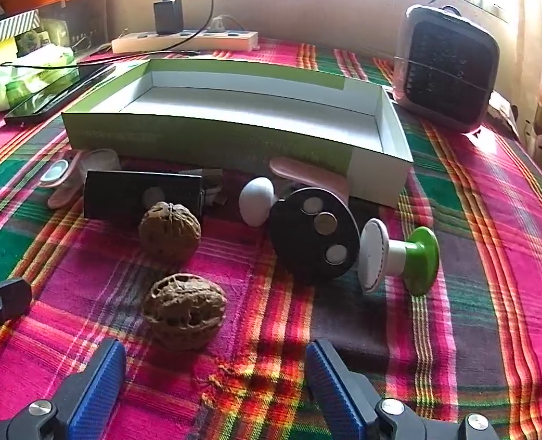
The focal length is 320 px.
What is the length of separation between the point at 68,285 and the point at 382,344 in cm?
15.0

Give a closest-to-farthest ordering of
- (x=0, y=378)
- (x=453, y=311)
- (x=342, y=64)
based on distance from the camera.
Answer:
(x=0, y=378) → (x=453, y=311) → (x=342, y=64)

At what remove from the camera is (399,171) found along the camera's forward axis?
17.8 cm

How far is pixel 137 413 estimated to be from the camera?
93 mm

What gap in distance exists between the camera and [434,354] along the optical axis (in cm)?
12.5

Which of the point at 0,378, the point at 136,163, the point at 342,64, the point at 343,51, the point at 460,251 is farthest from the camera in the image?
the point at 343,51

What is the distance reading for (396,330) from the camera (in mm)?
134

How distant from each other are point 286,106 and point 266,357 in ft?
0.78

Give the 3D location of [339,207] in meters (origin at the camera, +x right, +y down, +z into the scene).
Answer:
(0.034, -0.007, 0.154)

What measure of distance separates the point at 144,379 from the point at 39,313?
0.06 meters

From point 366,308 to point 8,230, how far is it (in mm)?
213

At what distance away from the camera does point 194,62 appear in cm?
29.4

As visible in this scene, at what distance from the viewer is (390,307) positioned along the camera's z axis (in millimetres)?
143

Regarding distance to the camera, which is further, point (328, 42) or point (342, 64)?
point (328, 42)

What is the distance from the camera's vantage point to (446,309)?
14.5cm

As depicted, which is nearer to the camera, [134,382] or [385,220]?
[134,382]

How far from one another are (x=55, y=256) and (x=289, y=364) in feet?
0.43

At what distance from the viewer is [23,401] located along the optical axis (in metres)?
0.09

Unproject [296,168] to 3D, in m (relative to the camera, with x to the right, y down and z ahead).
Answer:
(0.015, -0.029, 0.176)

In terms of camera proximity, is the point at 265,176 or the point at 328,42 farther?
the point at 328,42

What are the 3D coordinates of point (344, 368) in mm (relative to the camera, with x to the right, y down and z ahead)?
(25, 45, 91)

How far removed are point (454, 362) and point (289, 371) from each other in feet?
0.27

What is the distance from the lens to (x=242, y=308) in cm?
13.4
